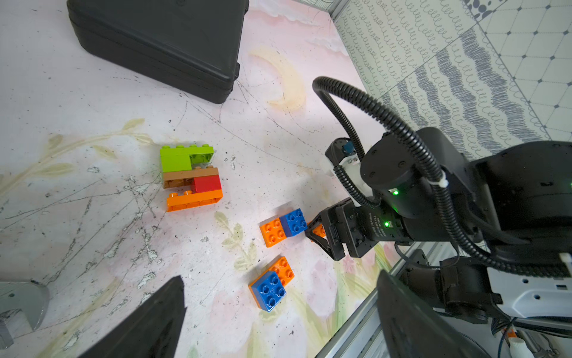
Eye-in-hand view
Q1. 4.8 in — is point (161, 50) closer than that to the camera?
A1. no

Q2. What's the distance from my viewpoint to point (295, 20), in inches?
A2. In camera coordinates, point (295, 20) has a depth of 21.8 in.

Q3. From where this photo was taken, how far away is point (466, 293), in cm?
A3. The distance between the lens and point (466, 293) is 30.6 cm.

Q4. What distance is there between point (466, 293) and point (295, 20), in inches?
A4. Measured point to point, point (466, 293) and point (295, 20) are 26.3 in apart.

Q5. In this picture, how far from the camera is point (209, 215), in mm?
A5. From the lens, point (209, 215) is about 273 mm away.

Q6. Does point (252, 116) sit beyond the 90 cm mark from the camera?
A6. no

